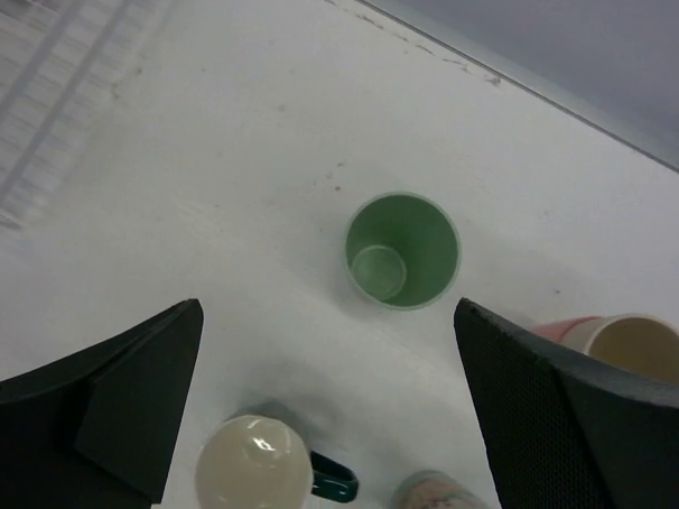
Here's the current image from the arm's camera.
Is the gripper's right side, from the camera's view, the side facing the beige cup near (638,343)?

yes

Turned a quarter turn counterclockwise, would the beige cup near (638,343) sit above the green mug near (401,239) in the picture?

yes

